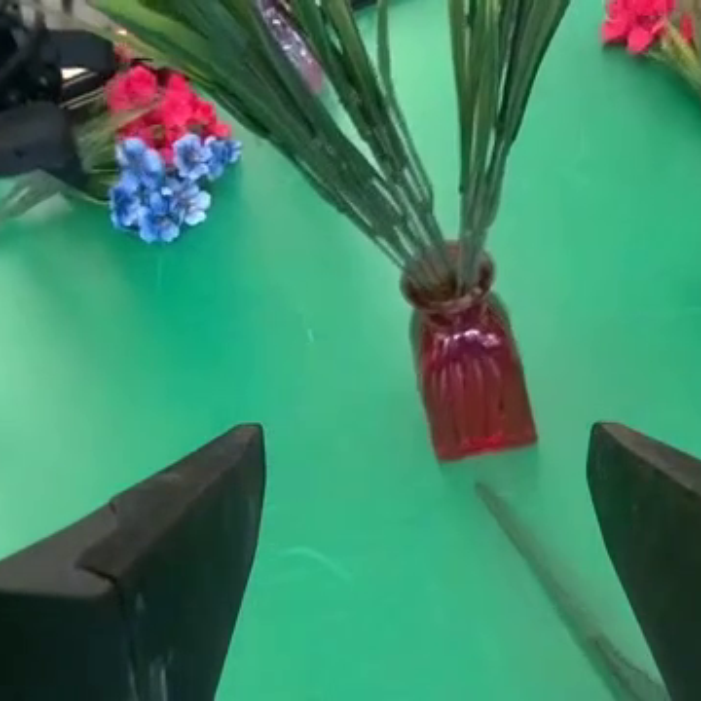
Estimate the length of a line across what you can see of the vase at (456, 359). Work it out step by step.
Real span ~ 4.6 cm
Endpoints: (414, 368), (517, 347)
Span in the image = sqrt((517 - 414)**2 + (368 - 347)**2) = 105 px
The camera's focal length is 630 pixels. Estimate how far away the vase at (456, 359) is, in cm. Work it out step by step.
Distance = focal length * real span / span in the image = 630 * 4.6 / 105 = 27.6 cm
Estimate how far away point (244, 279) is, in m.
0.440
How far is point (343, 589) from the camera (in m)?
0.297
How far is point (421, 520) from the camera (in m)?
0.307
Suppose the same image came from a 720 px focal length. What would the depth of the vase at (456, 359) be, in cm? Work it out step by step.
Distance = focal length * real span / span in the image = 720 * 4.6 / 105 = 31.5 cm
